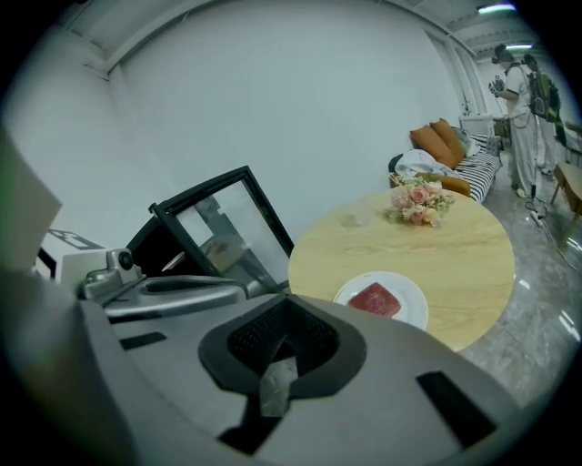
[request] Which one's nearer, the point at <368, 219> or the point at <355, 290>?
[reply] It looks like the point at <355, 290> is nearer.
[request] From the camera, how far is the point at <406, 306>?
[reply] 16.1 cm.
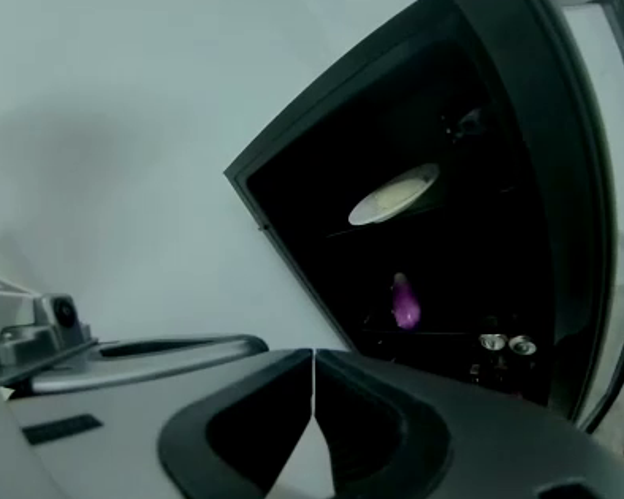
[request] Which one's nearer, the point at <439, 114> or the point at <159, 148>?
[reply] It looks like the point at <439, 114> is nearer.
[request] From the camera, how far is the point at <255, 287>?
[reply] 49.2 cm.
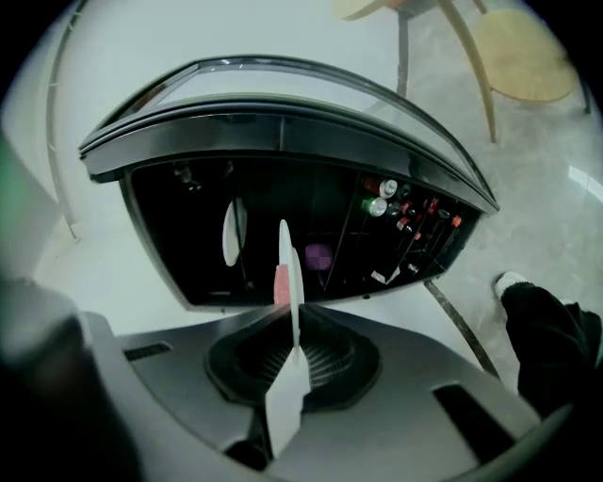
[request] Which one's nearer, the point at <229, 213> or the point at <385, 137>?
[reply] It looks like the point at <385, 137> is nearer.
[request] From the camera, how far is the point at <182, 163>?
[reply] 15.4 cm.
